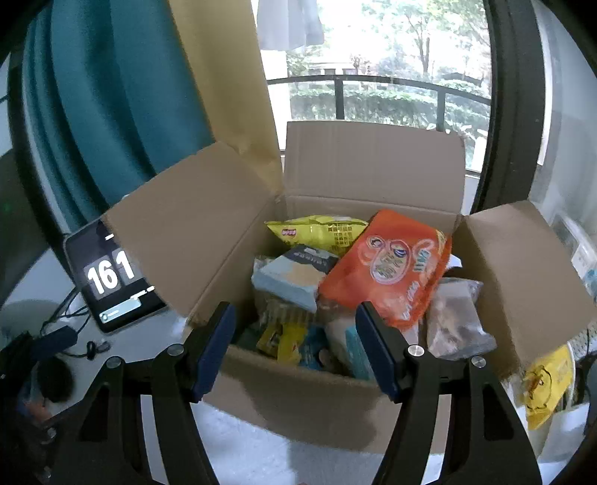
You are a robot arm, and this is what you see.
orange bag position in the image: (388,269)
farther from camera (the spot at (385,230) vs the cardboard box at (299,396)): The spot at (385,230).
